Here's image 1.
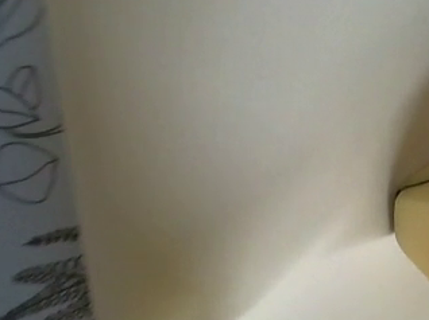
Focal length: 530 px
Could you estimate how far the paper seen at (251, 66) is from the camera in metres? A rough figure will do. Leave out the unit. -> 0.09
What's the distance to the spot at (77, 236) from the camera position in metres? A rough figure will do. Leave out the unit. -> 0.09
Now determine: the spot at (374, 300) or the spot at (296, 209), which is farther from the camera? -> spot at (374, 300)
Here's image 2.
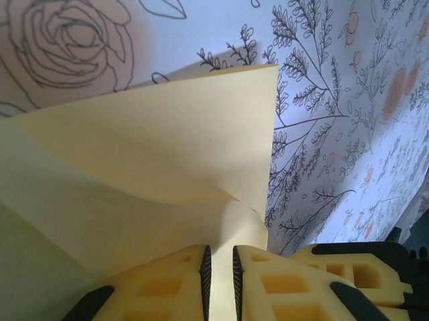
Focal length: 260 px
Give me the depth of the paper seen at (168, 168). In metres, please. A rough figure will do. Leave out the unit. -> 0.07
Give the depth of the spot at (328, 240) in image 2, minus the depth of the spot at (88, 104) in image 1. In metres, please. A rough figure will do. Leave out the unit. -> 0.11
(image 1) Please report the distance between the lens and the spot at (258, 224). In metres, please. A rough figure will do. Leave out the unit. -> 0.10
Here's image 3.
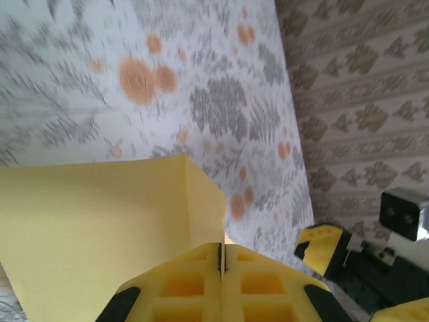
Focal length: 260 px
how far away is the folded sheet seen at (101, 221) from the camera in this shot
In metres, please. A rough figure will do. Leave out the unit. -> 0.18
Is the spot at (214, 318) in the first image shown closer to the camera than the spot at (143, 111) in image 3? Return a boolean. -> true
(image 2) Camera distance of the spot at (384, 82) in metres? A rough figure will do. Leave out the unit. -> 0.17
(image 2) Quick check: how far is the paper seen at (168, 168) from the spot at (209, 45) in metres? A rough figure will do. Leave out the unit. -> 0.03
